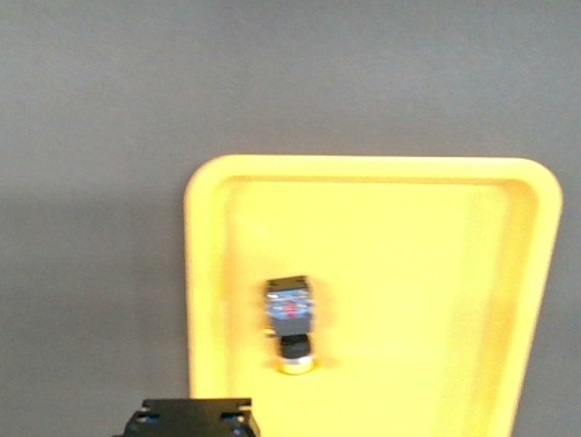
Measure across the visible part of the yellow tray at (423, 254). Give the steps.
Physical span ~ 26.6 cm
Edge pixels: (189, 338), (530, 342)
Apparent span = sqrt((530 - 189)**2 + (342 - 338)**2) = 341 px
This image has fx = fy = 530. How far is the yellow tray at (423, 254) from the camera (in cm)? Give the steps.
Depth = focal length * physical span / apparent span = 530 * 26.6 / 341 = 41.3 cm
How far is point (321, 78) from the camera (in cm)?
37.9
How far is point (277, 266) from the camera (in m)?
0.429
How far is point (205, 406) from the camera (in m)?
0.133
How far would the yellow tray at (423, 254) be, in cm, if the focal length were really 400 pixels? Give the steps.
Depth = focal length * physical span / apparent span = 400 * 26.6 / 341 = 31.2 cm
